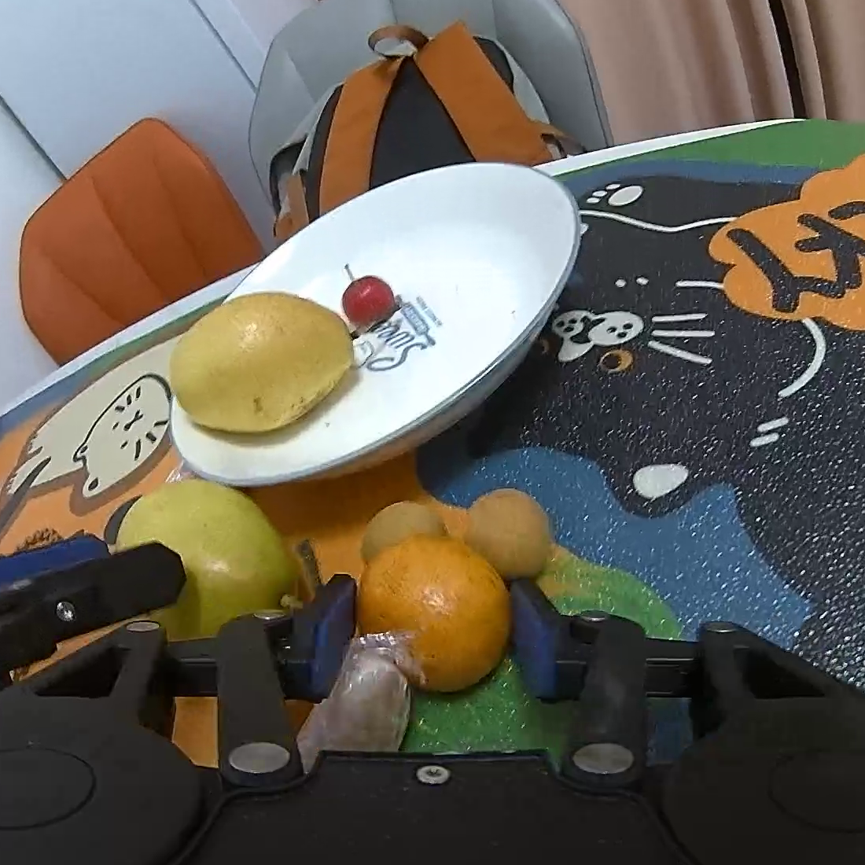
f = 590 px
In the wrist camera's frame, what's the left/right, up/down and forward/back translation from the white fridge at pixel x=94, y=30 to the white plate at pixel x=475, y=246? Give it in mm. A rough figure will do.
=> right: 637; down: 659; back: 444
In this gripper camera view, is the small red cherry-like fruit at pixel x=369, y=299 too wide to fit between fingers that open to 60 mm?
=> No
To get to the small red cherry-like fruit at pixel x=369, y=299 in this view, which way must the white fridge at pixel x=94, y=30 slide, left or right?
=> right
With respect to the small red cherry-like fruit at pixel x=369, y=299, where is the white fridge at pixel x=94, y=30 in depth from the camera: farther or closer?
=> farther
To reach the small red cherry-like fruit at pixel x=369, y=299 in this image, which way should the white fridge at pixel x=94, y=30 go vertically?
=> down
